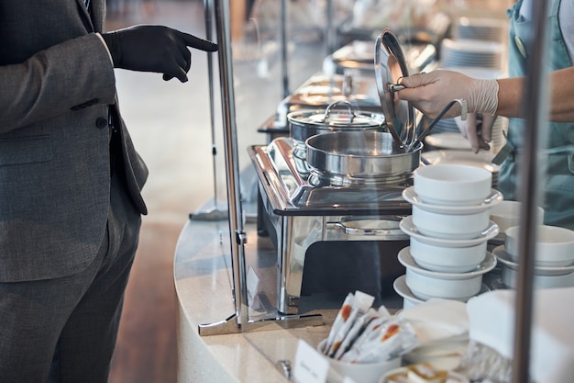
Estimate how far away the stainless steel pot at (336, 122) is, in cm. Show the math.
Opposite edges: (290, 137), (383, 115)
Physical size ≈ 19.2 cm
Apparent size = sqrt((383 - 290)^2 + (137 - 115)^2) = 96 px
Focal length ≈ 730 px
Distance = focal length * physical size / apparent size = 730 * 19.2 / 96 = 146.0 cm
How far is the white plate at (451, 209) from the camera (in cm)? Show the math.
Opposite edges: (401, 196), (502, 199)
Physical size ≈ 14.4 cm
Apparent size = sqrt((502 - 401)^2 + (199 - 196)^2) = 101 px
Distance = focal length * physical size / apparent size = 730 * 14.4 / 101 = 104.1 cm
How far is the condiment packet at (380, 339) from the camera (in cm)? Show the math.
Opposite edges: (341, 359), (416, 335)
Physical size ≈ 10.2 cm
Apparent size = sqrt((416 - 341)^2 + (359 - 335)^2) = 79 px
Distance = focal length * physical size / apparent size = 730 * 10.2 / 79 = 94.3 cm
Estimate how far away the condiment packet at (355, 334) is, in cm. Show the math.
Opposite edges: (374, 310), (333, 357)
Physical size ≈ 8.3 cm
Apparent size = sqrt((374 - 333)^2 + (357 - 310)^2) = 62 px
Distance = focal length * physical size / apparent size = 730 * 8.3 / 62 = 97.7 cm
